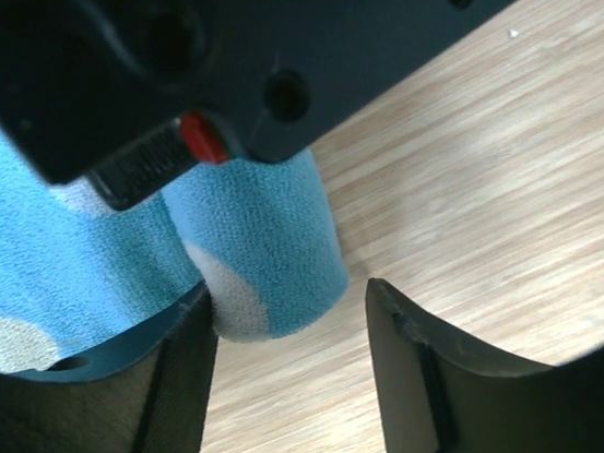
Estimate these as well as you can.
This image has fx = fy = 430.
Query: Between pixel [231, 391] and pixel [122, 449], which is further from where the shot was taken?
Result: pixel [231, 391]
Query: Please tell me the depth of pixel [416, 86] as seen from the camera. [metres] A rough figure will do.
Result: 0.13 meters
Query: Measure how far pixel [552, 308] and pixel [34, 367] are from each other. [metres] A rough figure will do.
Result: 0.20 meters
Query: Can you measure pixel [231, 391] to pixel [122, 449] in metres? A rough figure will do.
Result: 0.12 meters
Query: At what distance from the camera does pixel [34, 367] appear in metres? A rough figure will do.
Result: 0.16 meters
